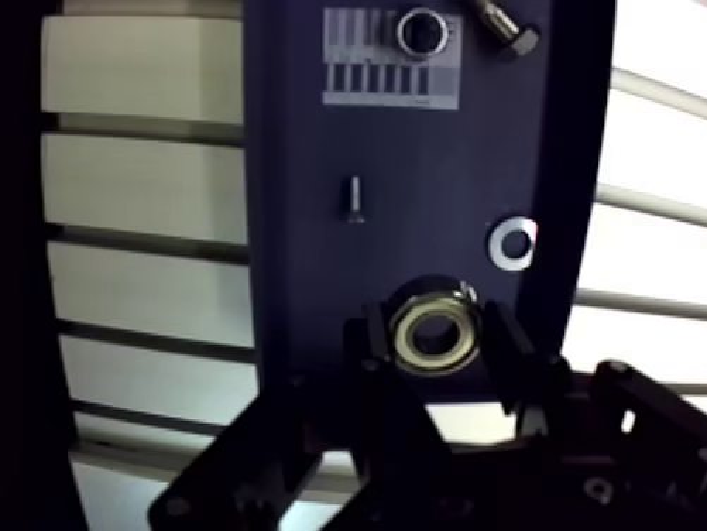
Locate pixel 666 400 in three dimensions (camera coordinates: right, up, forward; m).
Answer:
(0.077, -0.033, 0.115)

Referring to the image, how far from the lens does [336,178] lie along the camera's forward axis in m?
0.204

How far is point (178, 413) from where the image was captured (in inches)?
10.15

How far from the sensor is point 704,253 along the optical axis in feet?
0.753

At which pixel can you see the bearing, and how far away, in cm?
(438, 335), 18.2 cm

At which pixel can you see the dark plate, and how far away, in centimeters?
(424, 184), 20.6 centimeters

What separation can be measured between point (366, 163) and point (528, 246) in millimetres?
75

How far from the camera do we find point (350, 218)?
20.3 cm

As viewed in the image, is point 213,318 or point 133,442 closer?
point 213,318

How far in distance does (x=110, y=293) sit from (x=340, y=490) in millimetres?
156

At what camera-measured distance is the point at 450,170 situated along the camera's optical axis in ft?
0.670

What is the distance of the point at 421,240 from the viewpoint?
21.6 centimetres

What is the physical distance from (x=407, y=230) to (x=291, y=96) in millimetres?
69

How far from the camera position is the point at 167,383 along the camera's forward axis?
250 mm

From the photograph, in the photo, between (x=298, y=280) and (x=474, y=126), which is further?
(x=298, y=280)

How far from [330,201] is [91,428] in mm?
185

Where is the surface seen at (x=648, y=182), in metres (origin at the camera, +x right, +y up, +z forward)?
(0.131, 0.037, 0.214)

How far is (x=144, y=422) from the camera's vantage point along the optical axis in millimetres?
264

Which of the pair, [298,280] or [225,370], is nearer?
[298,280]
